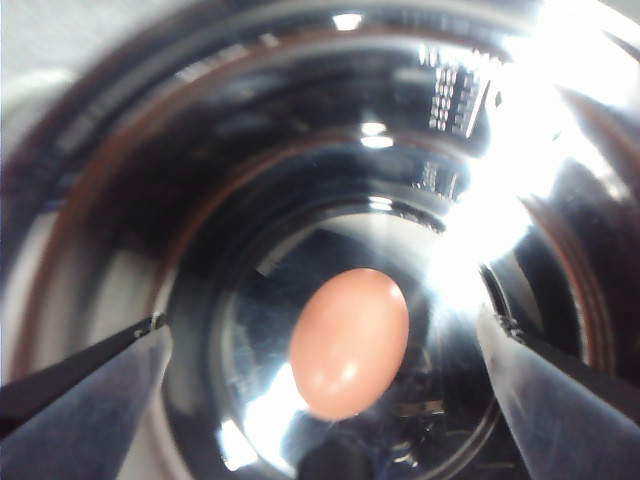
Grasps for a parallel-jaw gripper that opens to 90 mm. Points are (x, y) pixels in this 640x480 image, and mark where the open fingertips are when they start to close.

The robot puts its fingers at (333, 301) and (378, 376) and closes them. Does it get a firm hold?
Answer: No

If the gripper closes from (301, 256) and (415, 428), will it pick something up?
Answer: Yes

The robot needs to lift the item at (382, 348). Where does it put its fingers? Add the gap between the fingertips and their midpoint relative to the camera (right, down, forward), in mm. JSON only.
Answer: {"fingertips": [[276, 323], [428, 357]], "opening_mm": 64, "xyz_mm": [9, 42, 184]}

